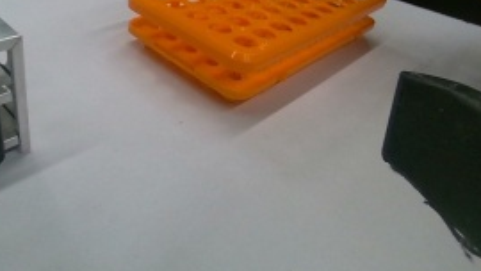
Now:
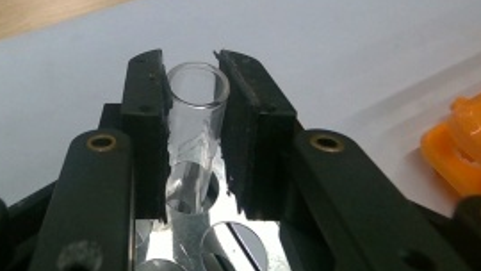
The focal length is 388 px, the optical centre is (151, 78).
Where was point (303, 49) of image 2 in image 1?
[73, 4]
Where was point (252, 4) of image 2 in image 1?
out of view
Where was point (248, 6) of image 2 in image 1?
out of view
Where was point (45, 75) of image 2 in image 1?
out of view
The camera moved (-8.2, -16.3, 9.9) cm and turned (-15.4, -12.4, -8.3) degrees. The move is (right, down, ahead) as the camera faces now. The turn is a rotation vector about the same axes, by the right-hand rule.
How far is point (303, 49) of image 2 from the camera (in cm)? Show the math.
Same point in image 1: (73, 4)
Lens distortion: small
Corrected for the turn = (73, 4) rotated by (15.4, 12.4, 8.3) degrees = (175, -116)
Parallax in y = -116 − 49 = -165 px
Pixels from centre = -116 − 78 = -194 px
Depth = (focal length × move down − pixels from centre × move ahead) / parallax = (388 × (-16.3) − (-194) × 9.9) / (-165) = (-6324.4 − (-1920.6)) / (-165) = -4403.8 / (-165) = 26.7 cm
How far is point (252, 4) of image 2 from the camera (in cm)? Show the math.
Same point in image 1: out of view, so can't triangulate
Depth by eye ≈ 29.2 cm
